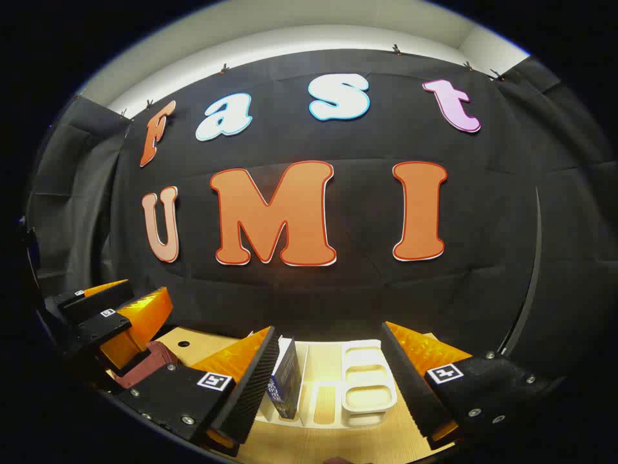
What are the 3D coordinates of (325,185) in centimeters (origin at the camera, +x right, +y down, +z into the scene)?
(3.9, -12.8, 49.3)

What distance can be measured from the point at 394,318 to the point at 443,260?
0.847 feet

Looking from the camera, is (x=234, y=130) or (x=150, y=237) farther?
(x=150, y=237)

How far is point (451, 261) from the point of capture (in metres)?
0.50

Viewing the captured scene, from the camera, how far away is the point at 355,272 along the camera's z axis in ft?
1.71

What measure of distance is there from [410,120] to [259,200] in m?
0.50

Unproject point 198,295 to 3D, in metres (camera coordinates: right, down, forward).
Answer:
(-0.389, 0.246, 0.619)

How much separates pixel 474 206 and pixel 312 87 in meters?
0.65

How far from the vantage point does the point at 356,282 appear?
20.84 inches

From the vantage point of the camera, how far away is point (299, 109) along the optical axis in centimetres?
50.5

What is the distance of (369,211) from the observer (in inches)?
19.28

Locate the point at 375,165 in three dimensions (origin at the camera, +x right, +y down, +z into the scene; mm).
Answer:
(165, -192, 478)

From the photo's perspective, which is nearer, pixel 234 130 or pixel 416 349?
pixel 416 349

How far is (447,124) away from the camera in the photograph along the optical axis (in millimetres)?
452

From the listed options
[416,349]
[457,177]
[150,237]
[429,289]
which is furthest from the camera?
[150,237]

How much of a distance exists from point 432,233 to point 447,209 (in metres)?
0.09

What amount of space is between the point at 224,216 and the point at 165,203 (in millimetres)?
262

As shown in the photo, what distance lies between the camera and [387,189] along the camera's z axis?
480 millimetres

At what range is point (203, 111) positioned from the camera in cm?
55.9

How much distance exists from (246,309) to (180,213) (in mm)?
405

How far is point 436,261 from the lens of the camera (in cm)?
50.0

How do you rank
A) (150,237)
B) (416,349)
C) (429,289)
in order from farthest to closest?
(150,237) > (429,289) > (416,349)
